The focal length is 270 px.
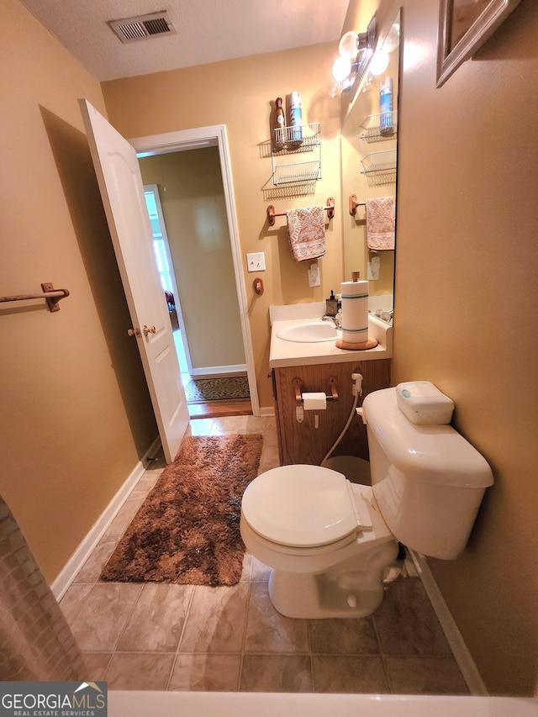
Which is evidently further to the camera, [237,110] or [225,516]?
[237,110]

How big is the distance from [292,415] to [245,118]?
1849 millimetres

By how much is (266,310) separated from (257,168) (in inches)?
36.4

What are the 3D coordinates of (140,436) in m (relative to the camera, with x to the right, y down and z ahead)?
(-0.88, 0.54, 1.86)

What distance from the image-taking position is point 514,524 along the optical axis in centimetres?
58

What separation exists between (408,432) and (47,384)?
1379 millimetres

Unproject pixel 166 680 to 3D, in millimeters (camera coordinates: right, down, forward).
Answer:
(-315, 993, 836)

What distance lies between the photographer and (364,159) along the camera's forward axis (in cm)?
135

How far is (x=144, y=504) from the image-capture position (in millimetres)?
1508

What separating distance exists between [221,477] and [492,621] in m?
1.29

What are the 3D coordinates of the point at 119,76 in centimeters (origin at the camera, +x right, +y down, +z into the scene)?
(-92, -174, 168)

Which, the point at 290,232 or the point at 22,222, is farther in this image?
the point at 290,232

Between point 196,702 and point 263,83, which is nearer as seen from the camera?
point 196,702

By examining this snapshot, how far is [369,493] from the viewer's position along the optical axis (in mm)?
925

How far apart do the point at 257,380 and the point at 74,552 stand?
1.45m

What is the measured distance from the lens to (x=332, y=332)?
1638 millimetres

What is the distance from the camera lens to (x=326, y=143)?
1.72 m

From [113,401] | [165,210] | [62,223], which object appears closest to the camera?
[62,223]

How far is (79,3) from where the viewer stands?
3.97ft

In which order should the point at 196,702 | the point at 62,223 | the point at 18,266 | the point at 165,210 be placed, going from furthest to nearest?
1. the point at 165,210
2. the point at 62,223
3. the point at 18,266
4. the point at 196,702

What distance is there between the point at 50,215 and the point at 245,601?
184 centimetres

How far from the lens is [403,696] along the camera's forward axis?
0.49 m

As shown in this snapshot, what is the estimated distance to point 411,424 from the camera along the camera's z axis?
2.49 feet
